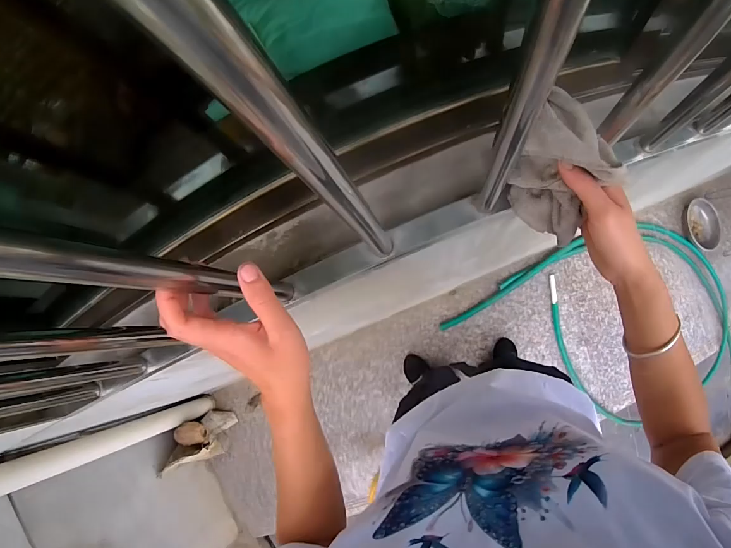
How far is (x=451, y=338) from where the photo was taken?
1420 mm

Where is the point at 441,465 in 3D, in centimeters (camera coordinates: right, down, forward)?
(6.5, 16.4, 30.2)

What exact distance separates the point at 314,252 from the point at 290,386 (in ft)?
0.688

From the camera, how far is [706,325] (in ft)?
3.976

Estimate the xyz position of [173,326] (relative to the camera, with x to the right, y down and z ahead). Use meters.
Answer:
(-0.135, 0.034, 0.249)

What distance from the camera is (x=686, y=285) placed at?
1252mm

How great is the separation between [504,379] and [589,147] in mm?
303

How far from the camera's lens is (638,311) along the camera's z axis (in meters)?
0.277

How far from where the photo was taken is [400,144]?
1.452ft

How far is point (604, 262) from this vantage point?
290 millimetres

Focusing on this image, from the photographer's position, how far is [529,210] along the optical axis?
13.74 inches

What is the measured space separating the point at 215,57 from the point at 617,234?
0.976ft

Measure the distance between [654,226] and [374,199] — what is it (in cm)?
143.5

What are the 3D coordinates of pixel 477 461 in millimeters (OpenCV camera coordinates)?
(97, 159, 296)

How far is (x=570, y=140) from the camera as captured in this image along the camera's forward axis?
0.259 metres

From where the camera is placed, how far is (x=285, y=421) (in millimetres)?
310
